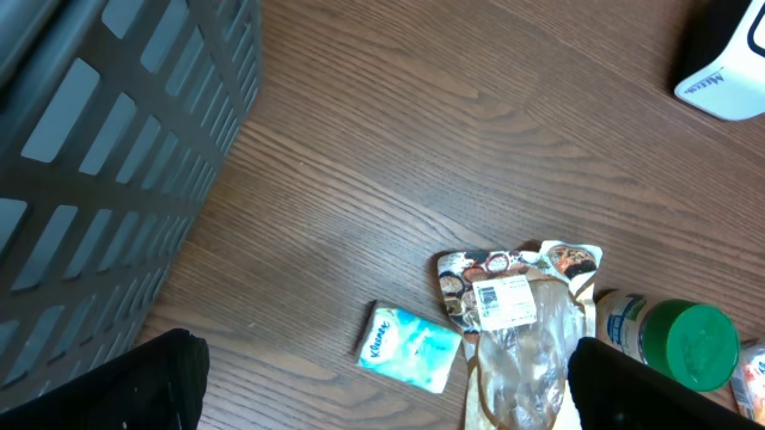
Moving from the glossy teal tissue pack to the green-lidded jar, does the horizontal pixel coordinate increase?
Yes.
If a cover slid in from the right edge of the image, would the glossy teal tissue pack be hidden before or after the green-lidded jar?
After.
